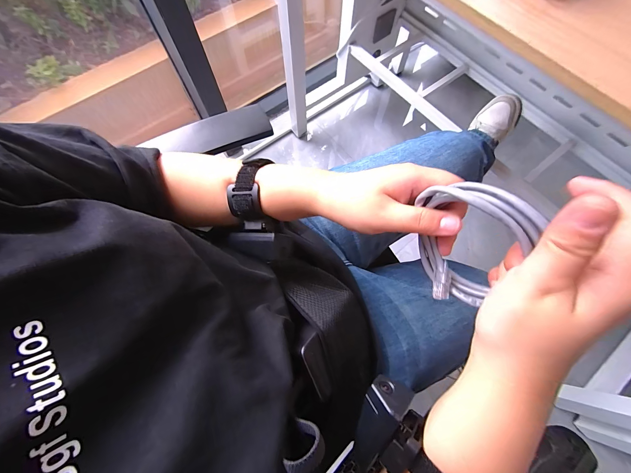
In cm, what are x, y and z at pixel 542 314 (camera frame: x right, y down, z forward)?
(12.0, 4.1, 14.2)

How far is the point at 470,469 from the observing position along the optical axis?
163mm

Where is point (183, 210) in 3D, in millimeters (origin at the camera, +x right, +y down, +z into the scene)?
(-137, -27, 279)

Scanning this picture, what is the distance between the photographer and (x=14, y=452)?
0.350ft

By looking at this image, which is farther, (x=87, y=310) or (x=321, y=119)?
(x=321, y=119)

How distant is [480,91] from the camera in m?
1.088

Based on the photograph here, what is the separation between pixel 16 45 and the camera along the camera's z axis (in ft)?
3.448

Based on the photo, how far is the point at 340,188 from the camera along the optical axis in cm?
23.4

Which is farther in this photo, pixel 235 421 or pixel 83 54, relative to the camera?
pixel 83 54

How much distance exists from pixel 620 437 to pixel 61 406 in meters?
1.123

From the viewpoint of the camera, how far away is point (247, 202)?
0.264 meters

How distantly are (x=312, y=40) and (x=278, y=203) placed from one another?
1490 mm

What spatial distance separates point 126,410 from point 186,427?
3.3 centimetres

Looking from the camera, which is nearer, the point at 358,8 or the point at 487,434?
the point at 487,434

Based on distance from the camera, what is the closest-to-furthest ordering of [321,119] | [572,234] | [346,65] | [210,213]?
1. [572,234]
2. [210,213]
3. [346,65]
4. [321,119]

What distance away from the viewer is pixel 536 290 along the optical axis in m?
0.144

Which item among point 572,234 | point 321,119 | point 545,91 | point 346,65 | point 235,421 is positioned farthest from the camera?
point 321,119

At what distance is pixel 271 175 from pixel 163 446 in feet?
0.697

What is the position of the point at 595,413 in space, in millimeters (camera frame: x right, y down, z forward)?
(711, 450, 683)

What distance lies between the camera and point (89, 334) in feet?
0.461

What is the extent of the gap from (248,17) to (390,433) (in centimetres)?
144.8

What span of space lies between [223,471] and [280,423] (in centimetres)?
3.9

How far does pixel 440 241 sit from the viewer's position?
22.8 centimetres
